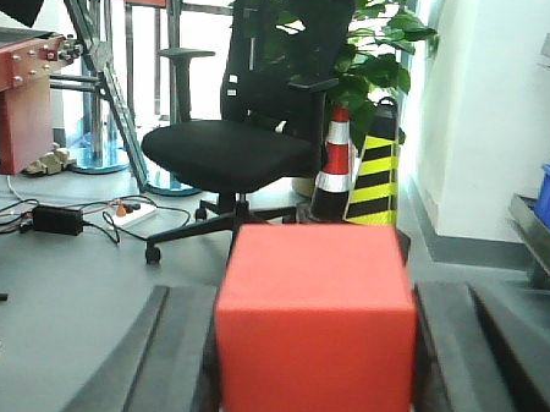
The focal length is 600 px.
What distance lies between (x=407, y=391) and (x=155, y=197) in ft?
8.839

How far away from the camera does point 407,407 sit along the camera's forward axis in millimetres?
96

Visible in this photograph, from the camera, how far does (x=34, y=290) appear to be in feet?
6.512

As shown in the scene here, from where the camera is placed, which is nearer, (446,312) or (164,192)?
(446,312)

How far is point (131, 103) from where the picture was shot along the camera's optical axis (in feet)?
8.979

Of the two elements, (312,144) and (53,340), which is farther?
(312,144)

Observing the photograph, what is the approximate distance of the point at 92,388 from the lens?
0.087m

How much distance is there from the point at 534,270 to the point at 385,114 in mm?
768

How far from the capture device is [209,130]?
2135mm

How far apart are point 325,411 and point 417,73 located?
2.827 m

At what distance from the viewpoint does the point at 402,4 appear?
258.2cm

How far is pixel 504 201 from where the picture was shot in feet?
7.108

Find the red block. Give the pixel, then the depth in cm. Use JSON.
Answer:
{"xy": [315, 345], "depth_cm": 9.2}

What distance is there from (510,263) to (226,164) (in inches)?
45.67

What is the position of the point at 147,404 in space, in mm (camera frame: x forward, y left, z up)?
(79, 16, -25)

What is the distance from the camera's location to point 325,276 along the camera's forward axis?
0.317 ft

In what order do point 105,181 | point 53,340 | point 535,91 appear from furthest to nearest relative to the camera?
point 105,181, point 535,91, point 53,340

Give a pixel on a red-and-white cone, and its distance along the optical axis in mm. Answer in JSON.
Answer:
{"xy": [336, 161], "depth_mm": 2482}

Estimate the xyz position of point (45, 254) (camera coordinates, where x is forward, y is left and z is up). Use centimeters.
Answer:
(221.2, 80.5, -16.9)
